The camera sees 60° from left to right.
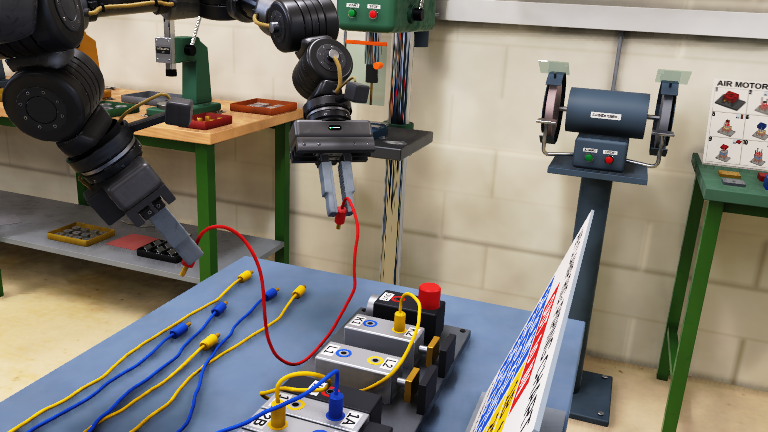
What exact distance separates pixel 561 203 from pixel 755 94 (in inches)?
29.84

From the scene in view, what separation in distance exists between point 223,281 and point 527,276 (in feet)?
6.097

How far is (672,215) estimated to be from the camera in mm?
2482

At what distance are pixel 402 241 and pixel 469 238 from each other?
0.979ft

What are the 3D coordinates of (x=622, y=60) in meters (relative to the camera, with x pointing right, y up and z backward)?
(0.856, 0.558, -2.400)

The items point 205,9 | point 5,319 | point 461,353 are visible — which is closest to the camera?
point 461,353

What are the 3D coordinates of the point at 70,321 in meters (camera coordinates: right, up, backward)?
(-1.309, -0.440, -2.792)

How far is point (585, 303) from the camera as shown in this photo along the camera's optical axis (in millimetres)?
2293

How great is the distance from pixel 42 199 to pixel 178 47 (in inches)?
58.97

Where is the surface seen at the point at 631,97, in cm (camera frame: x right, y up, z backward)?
(76.6, 36.7, -207.0)

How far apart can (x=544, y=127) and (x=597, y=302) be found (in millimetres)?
921

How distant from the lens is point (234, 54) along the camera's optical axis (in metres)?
2.941

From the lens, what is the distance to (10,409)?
738 mm

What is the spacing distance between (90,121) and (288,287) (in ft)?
1.656

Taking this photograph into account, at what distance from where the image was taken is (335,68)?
0.938 meters

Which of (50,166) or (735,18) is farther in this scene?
(50,166)

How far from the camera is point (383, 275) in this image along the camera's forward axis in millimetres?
2702

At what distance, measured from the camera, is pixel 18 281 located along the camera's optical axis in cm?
314.3

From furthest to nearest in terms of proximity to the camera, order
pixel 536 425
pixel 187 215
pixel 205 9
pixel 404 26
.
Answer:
pixel 187 215 → pixel 404 26 → pixel 205 9 → pixel 536 425

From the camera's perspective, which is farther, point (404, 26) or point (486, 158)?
point (486, 158)

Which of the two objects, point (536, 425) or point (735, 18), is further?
point (735, 18)

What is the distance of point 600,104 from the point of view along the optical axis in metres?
2.084

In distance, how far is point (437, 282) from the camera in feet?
9.490
